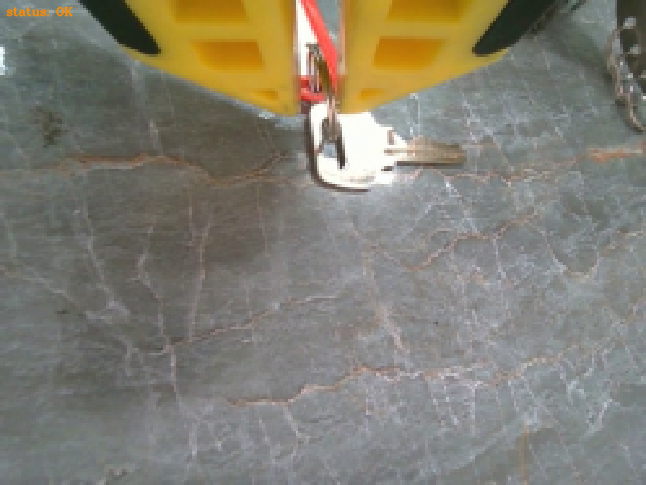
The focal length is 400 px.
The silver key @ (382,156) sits 4.4 inches from the camera.
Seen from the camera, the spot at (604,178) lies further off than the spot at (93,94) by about 2.5 inches.
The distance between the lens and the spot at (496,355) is 4.4 inches.
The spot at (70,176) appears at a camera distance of 3.2 inches.
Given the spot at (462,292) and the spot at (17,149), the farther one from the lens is the spot at (462,292).
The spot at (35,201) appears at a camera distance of 3.1 inches.
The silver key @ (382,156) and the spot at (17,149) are 3.4 inches apart.
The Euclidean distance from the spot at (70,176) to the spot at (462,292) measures 4.0 inches.
